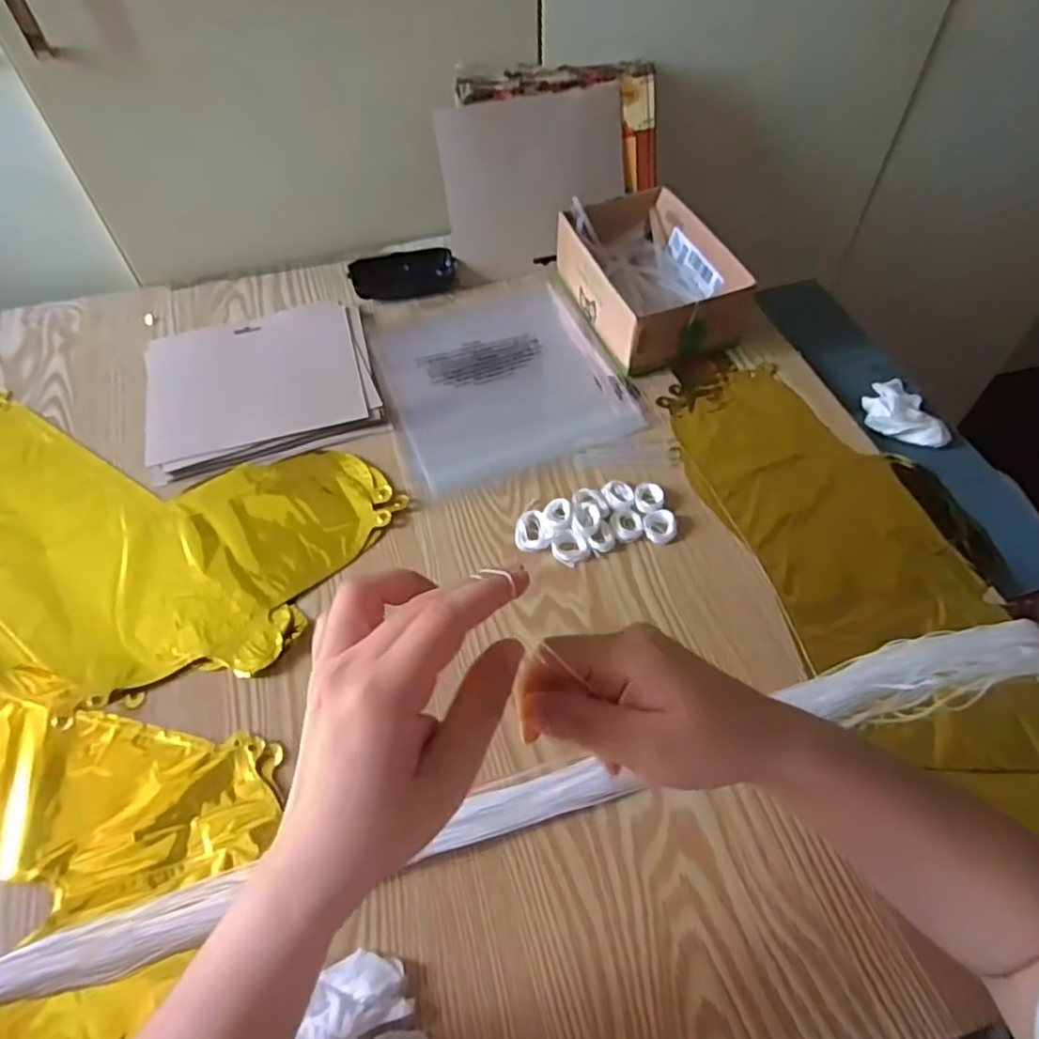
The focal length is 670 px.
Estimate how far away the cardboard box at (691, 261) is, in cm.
65.2
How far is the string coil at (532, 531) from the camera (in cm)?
52.7
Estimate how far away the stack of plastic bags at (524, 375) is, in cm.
63.5
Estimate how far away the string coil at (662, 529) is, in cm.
52.6
